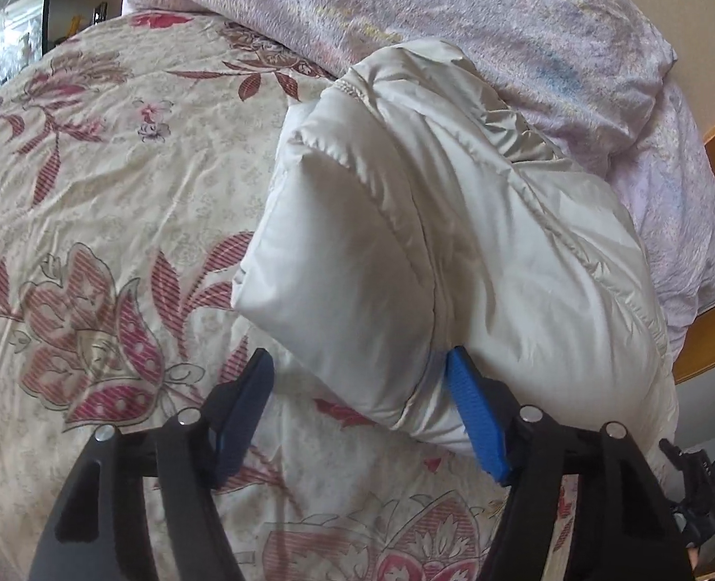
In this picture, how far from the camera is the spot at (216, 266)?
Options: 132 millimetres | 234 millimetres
132 millimetres
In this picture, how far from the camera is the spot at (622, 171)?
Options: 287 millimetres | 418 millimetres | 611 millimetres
287 millimetres
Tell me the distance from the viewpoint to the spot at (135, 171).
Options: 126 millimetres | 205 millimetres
126 millimetres
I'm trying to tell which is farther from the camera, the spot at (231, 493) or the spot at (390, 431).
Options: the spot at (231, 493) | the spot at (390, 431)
the spot at (390, 431)
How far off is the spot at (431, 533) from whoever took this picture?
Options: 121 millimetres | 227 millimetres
121 millimetres
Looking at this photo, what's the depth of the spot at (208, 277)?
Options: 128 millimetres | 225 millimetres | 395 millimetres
128 millimetres
